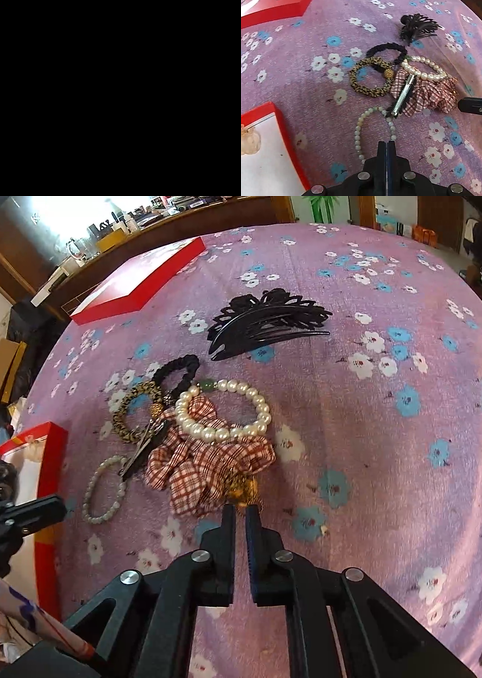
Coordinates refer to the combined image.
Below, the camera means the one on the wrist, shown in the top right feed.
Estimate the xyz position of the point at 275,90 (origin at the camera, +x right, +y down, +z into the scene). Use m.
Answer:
(-0.124, -0.012, 0.188)

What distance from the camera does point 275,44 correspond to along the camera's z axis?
229mm

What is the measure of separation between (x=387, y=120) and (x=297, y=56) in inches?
6.63

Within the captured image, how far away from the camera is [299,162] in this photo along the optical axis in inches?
5.86

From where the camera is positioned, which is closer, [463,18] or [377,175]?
[377,175]

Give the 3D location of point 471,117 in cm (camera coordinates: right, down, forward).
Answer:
(17.2, 2.9, 18.6)

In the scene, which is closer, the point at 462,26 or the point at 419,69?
the point at 419,69

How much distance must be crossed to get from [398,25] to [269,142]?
0.972 ft

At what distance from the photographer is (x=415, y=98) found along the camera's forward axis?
0.179m

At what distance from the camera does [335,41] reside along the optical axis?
23.5 cm

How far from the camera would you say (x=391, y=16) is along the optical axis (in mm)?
283

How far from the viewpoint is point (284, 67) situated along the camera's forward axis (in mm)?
206

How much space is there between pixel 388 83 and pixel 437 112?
7.8 centimetres

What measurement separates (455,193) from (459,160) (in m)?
0.138

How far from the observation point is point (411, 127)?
0.175m

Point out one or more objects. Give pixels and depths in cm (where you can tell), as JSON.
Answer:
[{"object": "tablecloth", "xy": [461, 17], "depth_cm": 34.5}, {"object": "small pearl bracelet", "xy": [361, 131]}]

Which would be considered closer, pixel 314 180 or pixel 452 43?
pixel 314 180

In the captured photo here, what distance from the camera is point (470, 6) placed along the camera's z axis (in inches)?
65.22
